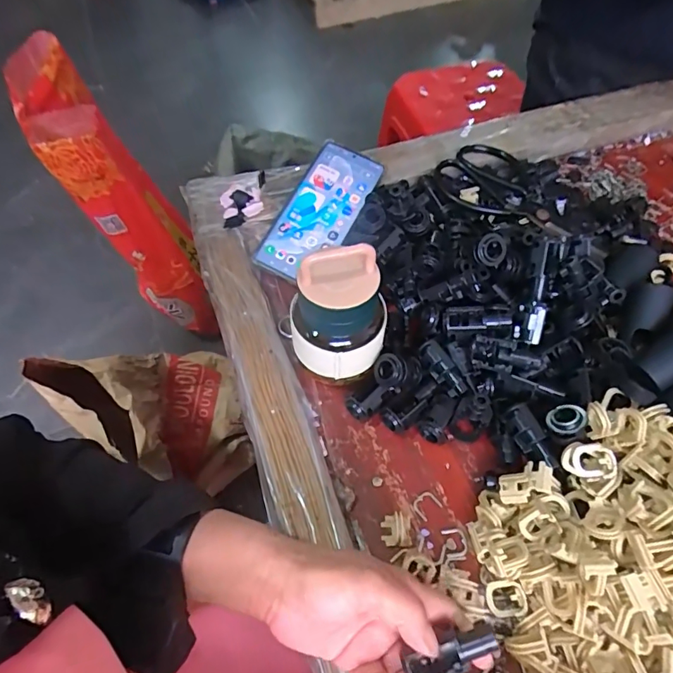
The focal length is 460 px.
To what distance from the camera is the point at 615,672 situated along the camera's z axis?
0.906 ft

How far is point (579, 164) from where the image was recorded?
0.562 meters

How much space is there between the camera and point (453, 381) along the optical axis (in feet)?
1.239

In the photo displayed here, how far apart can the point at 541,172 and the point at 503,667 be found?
0.488 meters

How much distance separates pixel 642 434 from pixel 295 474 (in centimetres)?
24.4

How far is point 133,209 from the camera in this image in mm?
807

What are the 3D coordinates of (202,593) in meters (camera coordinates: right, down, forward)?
(-0.077, 0.148, 0.267)

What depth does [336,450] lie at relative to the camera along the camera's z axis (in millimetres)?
377

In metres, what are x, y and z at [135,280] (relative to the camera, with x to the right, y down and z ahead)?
(-0.575, -0.160, 1.322)

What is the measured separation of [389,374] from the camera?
369 millimetres

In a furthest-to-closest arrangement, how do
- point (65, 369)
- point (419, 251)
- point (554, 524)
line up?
point (65, 369) > point (419, 251) > point (554, 524)

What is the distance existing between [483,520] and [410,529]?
0.054 meters

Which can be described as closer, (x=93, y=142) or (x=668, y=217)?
(x=668, y=217)

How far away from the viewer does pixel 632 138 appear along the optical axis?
0.582 m

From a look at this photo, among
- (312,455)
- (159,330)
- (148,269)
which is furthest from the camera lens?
(159,330)

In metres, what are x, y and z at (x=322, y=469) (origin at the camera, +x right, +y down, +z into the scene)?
(-0.011, 0.103, 0.357)

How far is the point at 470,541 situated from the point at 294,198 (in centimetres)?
35.7

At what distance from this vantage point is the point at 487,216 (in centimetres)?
48.1

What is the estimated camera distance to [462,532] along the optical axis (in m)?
0.341

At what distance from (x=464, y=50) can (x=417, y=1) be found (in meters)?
0.302

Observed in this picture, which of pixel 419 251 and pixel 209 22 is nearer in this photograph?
pixel 419 251

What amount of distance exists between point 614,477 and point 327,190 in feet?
1.188

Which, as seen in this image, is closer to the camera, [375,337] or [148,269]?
[375,337]
